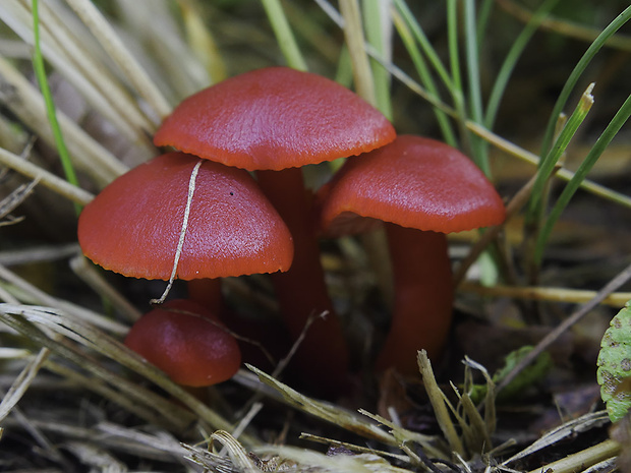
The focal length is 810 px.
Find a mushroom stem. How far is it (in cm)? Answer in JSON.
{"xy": [305, 284], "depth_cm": 9.3}
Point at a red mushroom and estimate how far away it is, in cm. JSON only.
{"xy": [276, 150], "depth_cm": 7.9}
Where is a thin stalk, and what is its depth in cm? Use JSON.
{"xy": [558, 152], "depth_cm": 8.2}
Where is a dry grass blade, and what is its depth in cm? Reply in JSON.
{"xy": [326, 410], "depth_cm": 8.2}
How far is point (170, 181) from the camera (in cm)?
8.1
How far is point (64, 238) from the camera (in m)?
0.109
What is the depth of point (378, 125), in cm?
8.2
